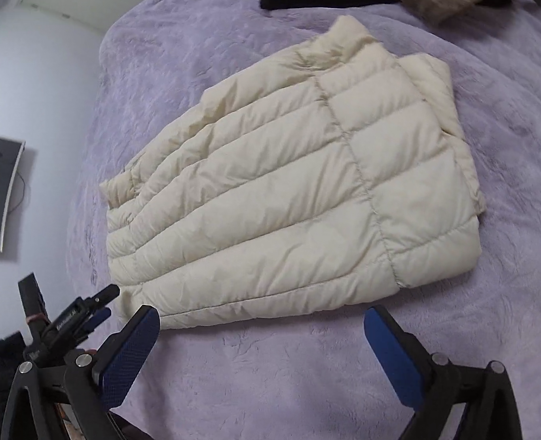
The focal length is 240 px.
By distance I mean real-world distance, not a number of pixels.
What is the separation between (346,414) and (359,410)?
0.042ft

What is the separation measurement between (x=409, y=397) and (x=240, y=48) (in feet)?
1.565

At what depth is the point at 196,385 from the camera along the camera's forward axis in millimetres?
243

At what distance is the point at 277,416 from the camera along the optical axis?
0.611 feet

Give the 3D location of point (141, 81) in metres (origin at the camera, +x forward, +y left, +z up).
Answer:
(0.567, 0.378, 0.422)

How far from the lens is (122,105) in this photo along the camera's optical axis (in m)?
0.618

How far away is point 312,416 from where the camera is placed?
170mm

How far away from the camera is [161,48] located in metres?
0.519

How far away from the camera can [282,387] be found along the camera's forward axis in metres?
0.193

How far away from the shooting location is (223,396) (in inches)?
8.73

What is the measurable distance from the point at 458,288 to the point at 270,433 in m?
0.229

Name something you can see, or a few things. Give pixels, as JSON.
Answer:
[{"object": "pale wall", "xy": [10, 94]}]

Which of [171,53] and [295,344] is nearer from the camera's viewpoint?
[295,344]

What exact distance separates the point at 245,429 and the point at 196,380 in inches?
3.52

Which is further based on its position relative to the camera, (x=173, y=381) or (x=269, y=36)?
(x=269, y=36)

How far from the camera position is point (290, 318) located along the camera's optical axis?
20.9 cm

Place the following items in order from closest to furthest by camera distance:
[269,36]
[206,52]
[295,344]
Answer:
[295,344], [269,36], [206,52]

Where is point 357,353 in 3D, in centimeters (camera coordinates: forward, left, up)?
(16.9, -7.3, -10.7)
